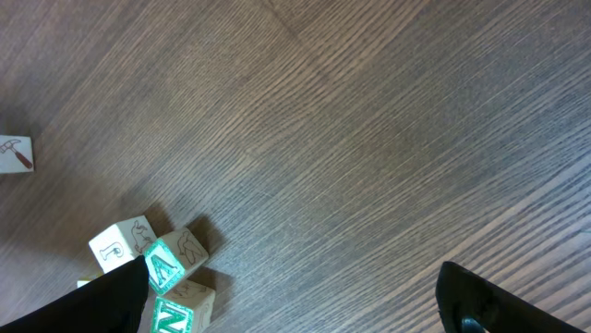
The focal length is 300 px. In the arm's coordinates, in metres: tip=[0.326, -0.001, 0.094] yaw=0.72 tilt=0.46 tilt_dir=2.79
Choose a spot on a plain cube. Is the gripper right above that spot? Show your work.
Plain cube: at (15, 144)
Going straight down, the gripper lands at: (330, 214)
Error right in the picture: about -0.259 m
Error up in the picture: about 0.048 m
Picture right, in the arm's axes = (cos(yaw), sin(yaw)) = (cos(0.72), sin(0.72)) = (0.752, 0.659)
Picture up, in the arm's axes = (-sin(yaw), cos(yaw)) = (-0.659, 0.752)
Move = error right * picture right + error up * picture up = -0.259 * (0.752, 0.659) + 0.048 * (-0.659, 0.752) = (-0.226, -0.135) m
Target = tip + move = (0.326, -0.001) + (-0.226, -0.135) = (0.100, -0.136) m
Distance to move = sqrt((-0.226)^2 + (-0.135)^2) = 0.263 m
Lined up (within 0.02 m)? 0.263 >= 0.02, so no
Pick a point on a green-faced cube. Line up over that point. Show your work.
Green-faced cube: at (177, 254)
Going straight down, the gripper lands at: (330, 214)
Error right in the picture: about -0.097 m
Error up in the picture: about -0.027 m
Picture right, in the arm's axes = (cos(yaw), sin(yaw)) = (cos(0.72), sin(0.72)) = (0.752, 0.659)
Picture up, in the arm's axes = (-sin(yaw), cos(yaw)) = (-0.659, 0.752)
Move = error right * picture right + error up * picture up = -0.097 * (0.752, 0.659) + (-0.027) * (-0.659, 0.752) = (-0.055, -0.084) m
Target = tip + move = (0.326, -0.001) + (-0.055, -0.084) = (0.271, -0.085) m
Distance to move = sqrt((-0.055)^2 + (-0.084)^2) = 0.100 m
Lined up before the move (within 0.02 m)? 0.100 >= 0.02, so no
